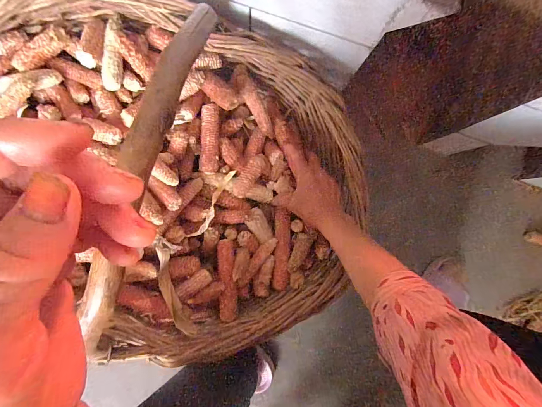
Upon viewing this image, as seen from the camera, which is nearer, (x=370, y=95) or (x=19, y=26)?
(x=19, y=26)

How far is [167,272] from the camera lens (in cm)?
46.4

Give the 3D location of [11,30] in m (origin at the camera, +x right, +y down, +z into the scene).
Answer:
(-0.330, -0.220, 0.390)

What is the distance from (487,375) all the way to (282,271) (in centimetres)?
33.3

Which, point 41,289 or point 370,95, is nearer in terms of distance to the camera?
point 41,289

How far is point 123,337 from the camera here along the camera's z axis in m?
0.393

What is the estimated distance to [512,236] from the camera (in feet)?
2.343

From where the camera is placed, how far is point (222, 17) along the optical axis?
41.4 cm

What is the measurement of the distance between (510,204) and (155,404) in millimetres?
819

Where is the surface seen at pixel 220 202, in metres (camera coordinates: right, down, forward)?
(-0.083, -0.002, 0.506)

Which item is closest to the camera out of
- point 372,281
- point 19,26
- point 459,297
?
point 372,281

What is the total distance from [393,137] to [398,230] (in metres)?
0.197

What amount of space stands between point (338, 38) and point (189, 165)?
288 mm

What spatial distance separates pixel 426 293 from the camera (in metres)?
0.289

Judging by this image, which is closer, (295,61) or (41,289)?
(41,289)

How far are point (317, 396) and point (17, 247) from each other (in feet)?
2.327

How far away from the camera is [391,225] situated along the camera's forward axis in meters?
0.665

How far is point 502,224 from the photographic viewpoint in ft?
2.396

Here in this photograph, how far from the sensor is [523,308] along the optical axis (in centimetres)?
68.3

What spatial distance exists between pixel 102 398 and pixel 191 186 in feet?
1.525

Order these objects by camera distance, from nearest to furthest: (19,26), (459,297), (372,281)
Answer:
1. (372,281)
2. (19,26)
3. (459,297)

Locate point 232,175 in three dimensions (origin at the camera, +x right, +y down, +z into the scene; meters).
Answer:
(-0.061, -0.044, 0.491)

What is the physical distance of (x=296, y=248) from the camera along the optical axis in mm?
519
